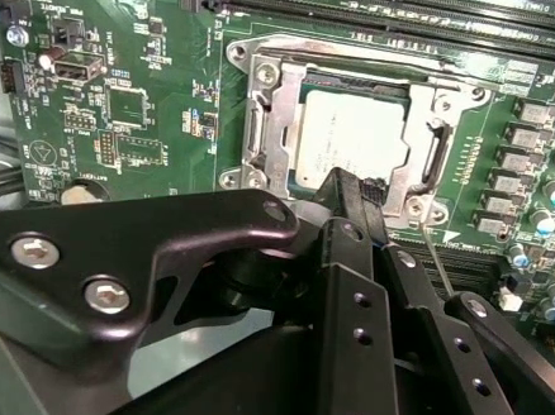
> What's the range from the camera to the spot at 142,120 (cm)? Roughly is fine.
22 cm from the camera.
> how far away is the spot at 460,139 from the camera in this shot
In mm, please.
Around 201 mm.
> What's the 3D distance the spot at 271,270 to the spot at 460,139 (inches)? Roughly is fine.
My estimate is 5 in.
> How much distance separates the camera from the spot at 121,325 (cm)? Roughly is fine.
About 7 cm from the camera.
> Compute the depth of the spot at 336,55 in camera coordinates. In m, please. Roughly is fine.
Looks like 0.19 m.
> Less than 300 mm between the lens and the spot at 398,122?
yes
